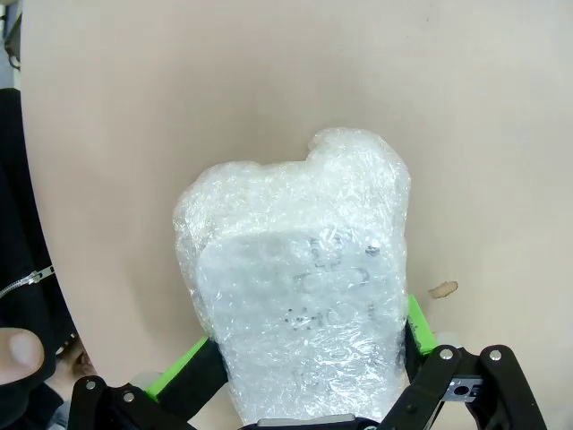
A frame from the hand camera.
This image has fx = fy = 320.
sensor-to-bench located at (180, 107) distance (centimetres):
13.7
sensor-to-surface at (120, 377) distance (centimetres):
20.4
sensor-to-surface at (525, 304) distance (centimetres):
16.3
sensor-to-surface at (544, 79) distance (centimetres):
11.8
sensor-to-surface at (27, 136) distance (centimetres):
14.5
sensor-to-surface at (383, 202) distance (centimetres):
10.3
